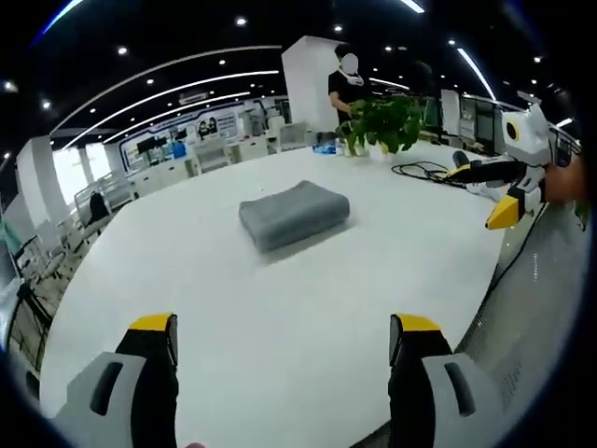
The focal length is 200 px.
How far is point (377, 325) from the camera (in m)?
0.185
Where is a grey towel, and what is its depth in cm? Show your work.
Position in the image: (294, 214)
Edges: (246, 230), (343, 196)
Apparent span = √((343 − 246)² + (230 − 196)²) = 103 px
True span ≈ 19.1 cm
Distance = focal length × true span ÷ apparent span = 200 × 19.1 ÷ 103 = 37.1 cm
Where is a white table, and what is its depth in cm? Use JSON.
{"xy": [279, 309], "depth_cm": 22.6}
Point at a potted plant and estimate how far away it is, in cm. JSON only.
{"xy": [380, 121], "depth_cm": 62.8}
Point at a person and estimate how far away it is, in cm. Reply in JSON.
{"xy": [345, 88], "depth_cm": 140.0}
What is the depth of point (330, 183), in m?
0.582
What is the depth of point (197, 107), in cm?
498.3
